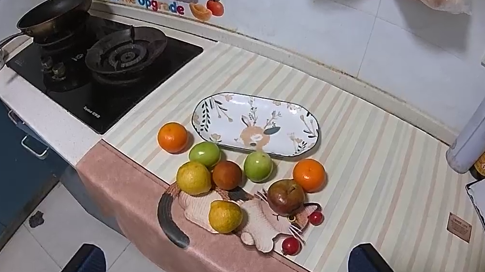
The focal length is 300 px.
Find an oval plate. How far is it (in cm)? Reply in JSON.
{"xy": [230, 120], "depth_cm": 66.9}
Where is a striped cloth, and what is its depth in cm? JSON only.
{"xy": [391, 191], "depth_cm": 55.8}
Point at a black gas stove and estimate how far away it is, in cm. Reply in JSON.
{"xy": [54, 66], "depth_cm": 78.0}
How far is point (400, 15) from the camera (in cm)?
50.5
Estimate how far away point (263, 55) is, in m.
0.816
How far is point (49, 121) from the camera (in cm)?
69.9
